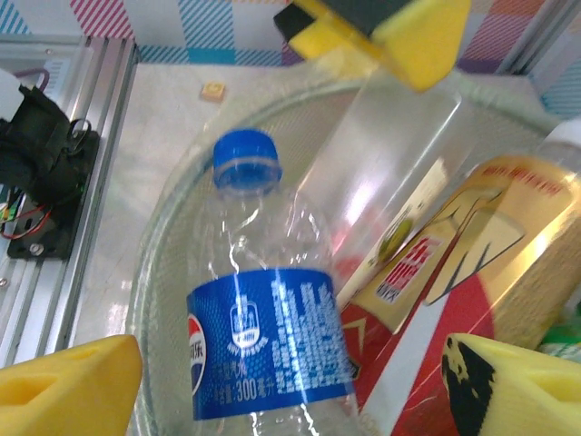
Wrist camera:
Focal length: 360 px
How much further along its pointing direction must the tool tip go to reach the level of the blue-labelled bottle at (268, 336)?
Approximately 1.4 cm.

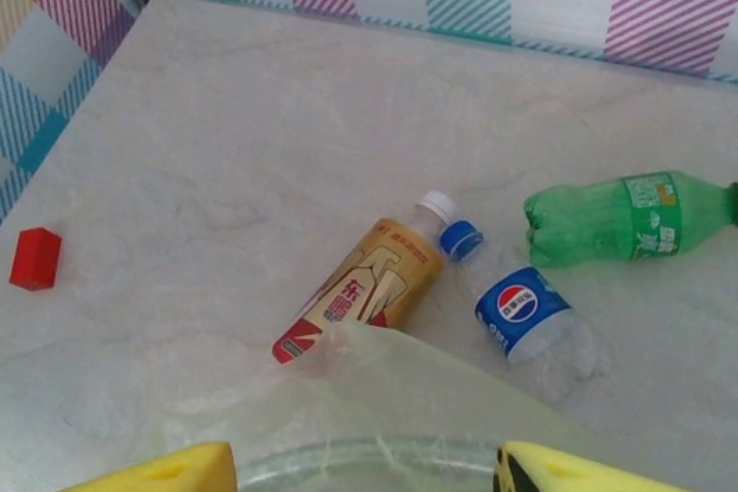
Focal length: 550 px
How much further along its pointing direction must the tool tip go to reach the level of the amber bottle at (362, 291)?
Approximately 28.4 cm.

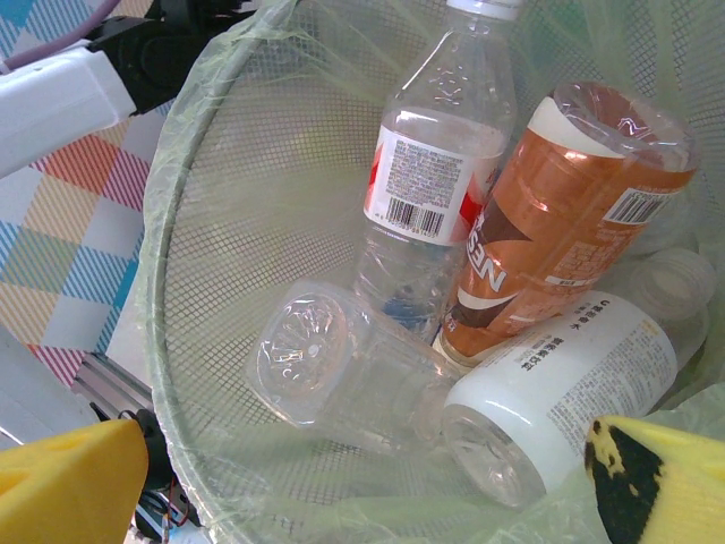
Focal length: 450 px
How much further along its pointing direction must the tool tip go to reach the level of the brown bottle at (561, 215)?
Approximately 9.3 cm.

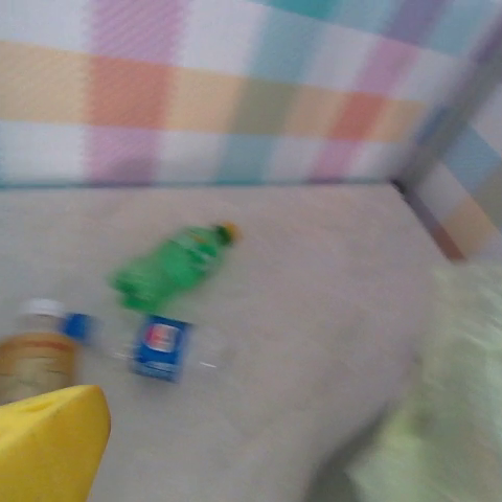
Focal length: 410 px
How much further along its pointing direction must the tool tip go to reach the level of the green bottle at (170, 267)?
Approximately 31.1 cm.

